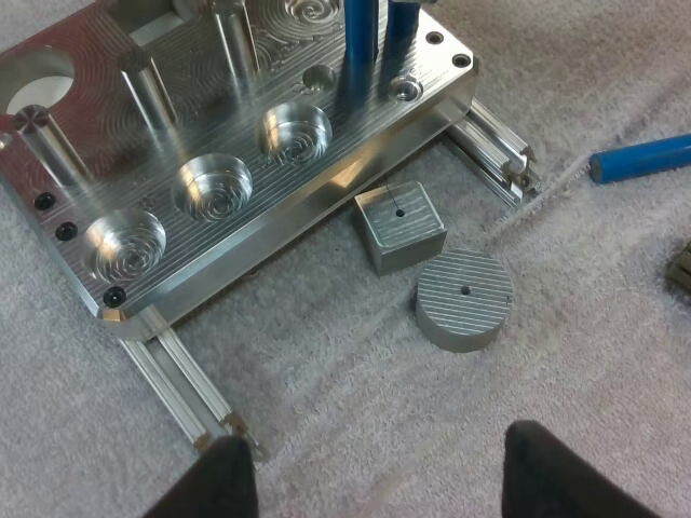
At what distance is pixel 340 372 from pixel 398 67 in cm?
17.2

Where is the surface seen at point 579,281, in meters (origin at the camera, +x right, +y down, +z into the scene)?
(0.125, 0.006, 0.374)

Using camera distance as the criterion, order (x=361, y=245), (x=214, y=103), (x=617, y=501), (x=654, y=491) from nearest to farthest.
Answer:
(x=617, y=501)
(x=654, y=491)
(x=214, y=103)
(x=361, y=245)

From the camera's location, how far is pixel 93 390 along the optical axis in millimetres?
351

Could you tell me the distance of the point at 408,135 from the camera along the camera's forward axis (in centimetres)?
36.9

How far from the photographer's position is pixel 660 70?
1.432ft

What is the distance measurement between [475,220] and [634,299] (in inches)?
3.87

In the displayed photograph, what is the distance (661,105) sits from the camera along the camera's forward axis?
424 millimetres

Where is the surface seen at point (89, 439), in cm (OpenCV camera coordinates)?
(-13.8, 8.7, 34.0)

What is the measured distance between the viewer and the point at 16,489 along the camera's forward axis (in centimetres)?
33.0

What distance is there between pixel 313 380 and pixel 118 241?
0.12 metres

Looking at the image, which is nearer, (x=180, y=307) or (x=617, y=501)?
(x=617, y=501)

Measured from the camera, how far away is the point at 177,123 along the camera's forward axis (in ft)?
1.16

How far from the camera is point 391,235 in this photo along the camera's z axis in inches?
13.99

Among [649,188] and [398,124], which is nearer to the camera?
[398,124]

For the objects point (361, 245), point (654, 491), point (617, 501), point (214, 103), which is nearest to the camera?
point (617, 501)

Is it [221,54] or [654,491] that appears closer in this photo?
[654,491]

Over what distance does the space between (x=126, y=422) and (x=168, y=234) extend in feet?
0.33

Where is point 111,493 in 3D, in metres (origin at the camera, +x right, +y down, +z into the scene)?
(-0.122, 0.110, 0.328)

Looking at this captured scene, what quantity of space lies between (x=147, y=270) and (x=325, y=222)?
11.4 cm

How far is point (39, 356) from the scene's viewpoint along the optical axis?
35.9cm

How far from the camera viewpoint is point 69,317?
369mm

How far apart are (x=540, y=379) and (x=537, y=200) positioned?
109 millimetres
